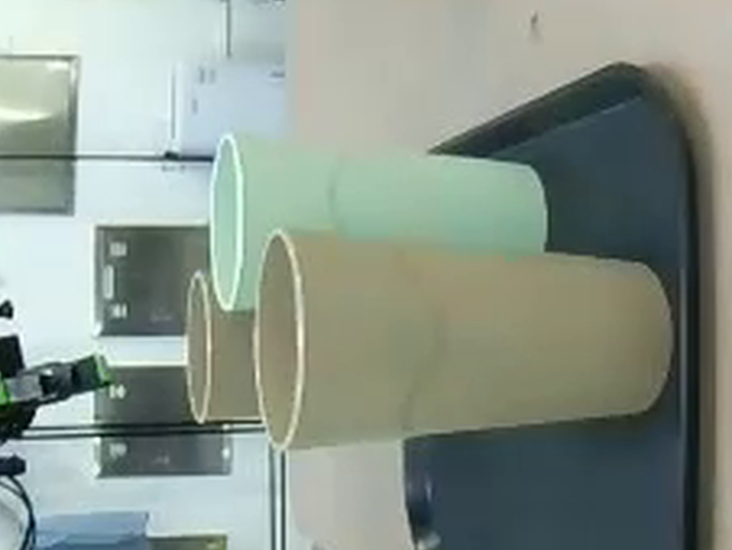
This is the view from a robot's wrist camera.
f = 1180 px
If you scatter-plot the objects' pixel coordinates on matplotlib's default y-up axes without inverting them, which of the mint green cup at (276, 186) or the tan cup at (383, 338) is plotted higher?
the tan cup

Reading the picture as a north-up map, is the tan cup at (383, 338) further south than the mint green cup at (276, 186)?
yes

